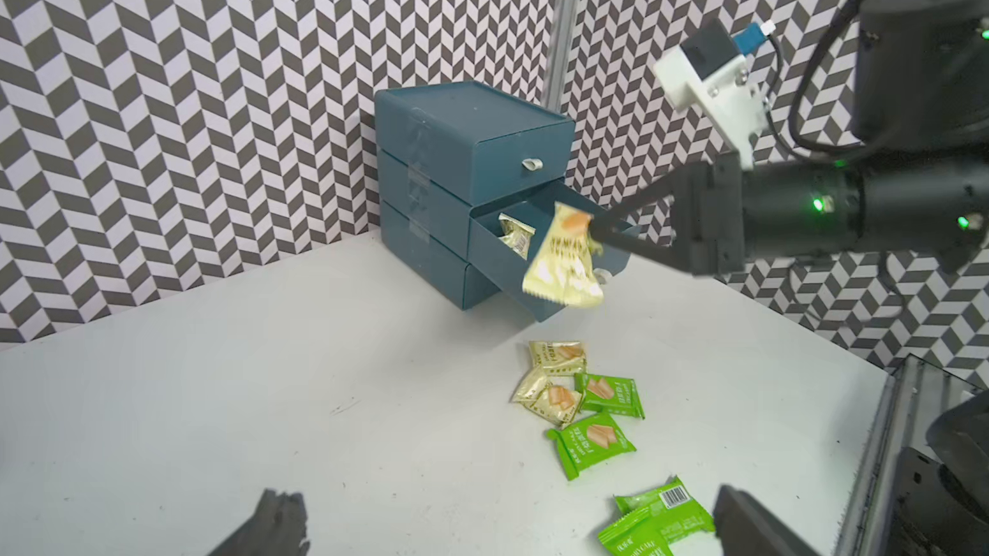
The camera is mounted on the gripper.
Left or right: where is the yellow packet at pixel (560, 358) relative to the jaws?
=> Hmm, right.
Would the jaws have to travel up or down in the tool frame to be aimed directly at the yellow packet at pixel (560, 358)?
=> Move down.
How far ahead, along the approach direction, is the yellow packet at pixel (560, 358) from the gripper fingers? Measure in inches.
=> Looks like 13.9 inches.
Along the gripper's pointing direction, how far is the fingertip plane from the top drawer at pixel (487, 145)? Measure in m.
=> Roughly 0.435 meters.
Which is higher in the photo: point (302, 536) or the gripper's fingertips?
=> The gripper's fingertips are higher in the photo.
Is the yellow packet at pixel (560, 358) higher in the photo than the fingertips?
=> Yes.
